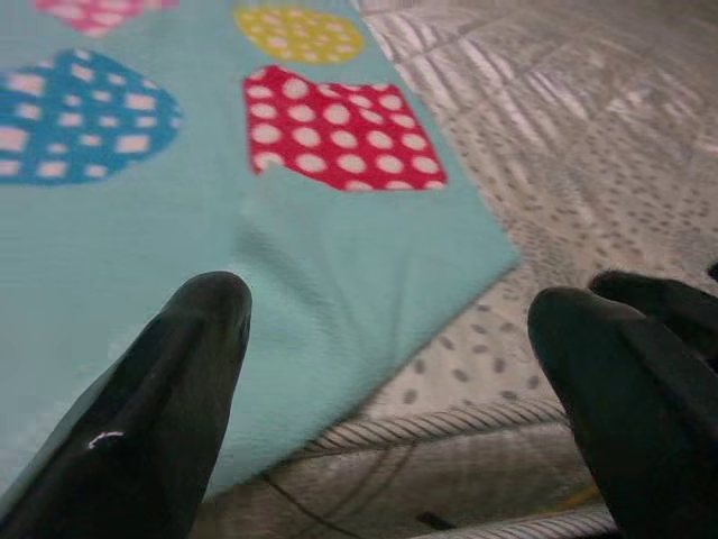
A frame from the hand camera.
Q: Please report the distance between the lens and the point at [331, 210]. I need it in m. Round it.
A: 0.27 m.
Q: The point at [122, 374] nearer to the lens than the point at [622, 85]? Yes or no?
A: Yes.
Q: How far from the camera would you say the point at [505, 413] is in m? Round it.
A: 0.20 m.
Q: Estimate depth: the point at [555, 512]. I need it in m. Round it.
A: 0.23 m.
